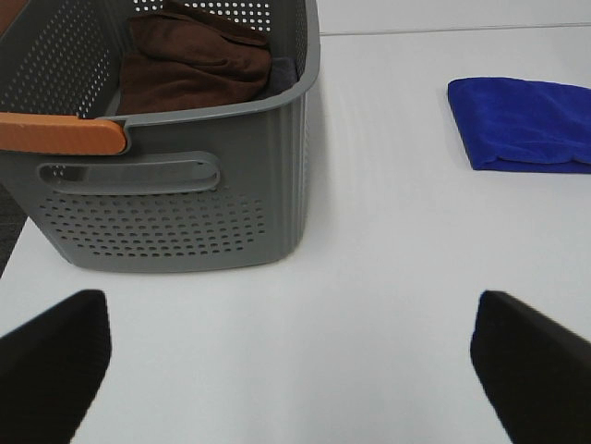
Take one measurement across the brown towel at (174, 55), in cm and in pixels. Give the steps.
True size ≈ 17.0 cm
Opposite edges: (122, 59), (269, 48)
Size in the image = √((269 - 122)² + (59 - 48)²) = 147 px
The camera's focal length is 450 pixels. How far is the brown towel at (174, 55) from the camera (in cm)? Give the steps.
Distance = focal length × true size / size in the image = 450 × 17.0 / 147 = 52.0 cm
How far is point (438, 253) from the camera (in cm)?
39.6
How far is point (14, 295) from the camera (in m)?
0.39
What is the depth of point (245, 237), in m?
0.35
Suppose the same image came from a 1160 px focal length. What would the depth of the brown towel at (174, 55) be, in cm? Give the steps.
Distance = focal length × true size / size in the image = 1160 × 17.0 / 147 = 134.1 cm
